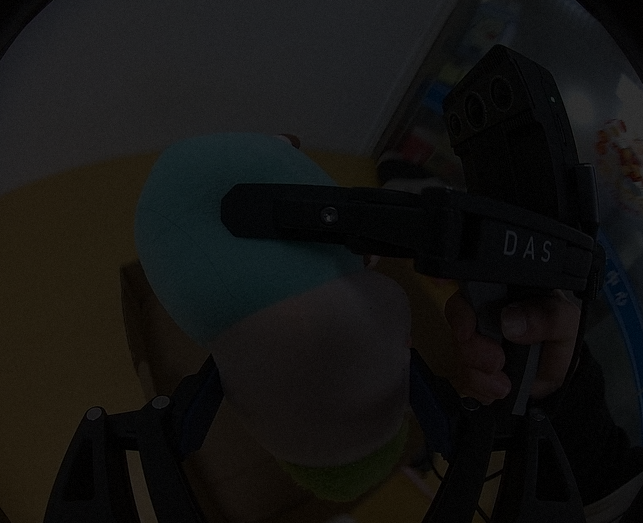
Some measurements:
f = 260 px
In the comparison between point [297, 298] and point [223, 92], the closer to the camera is point [297, 298].
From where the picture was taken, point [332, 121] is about 81.4 cm away.
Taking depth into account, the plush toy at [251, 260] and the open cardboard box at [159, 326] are 30.9 cm apart.
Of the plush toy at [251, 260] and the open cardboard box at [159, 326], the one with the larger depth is the open cardboard box.
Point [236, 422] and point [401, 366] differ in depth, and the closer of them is point [401, 366].
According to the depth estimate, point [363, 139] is 96.0 cm from the camera.
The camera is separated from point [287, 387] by 8.0 cm.
